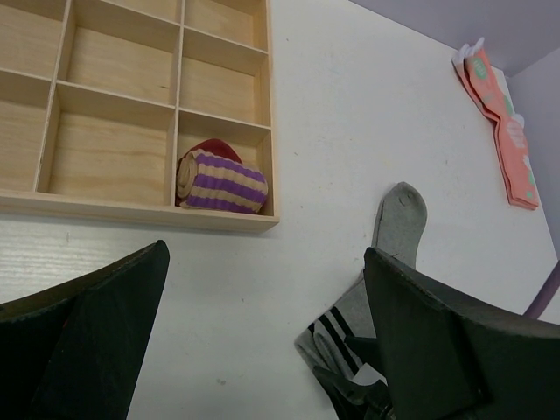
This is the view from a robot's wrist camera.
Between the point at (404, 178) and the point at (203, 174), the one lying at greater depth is the point at (404, 178).
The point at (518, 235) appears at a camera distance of 650 millimeters.
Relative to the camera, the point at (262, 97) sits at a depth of 436 millimeters.
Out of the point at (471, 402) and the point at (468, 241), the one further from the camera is the point at (468, 241).
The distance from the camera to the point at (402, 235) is 504 millimeters.
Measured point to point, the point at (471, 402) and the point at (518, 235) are 718 millimeters apart.
